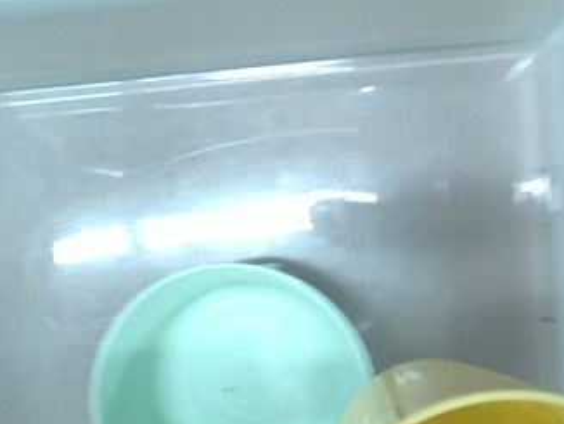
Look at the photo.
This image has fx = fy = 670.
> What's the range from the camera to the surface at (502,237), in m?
0.308 m or so.
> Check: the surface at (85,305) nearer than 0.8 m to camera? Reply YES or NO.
YES.
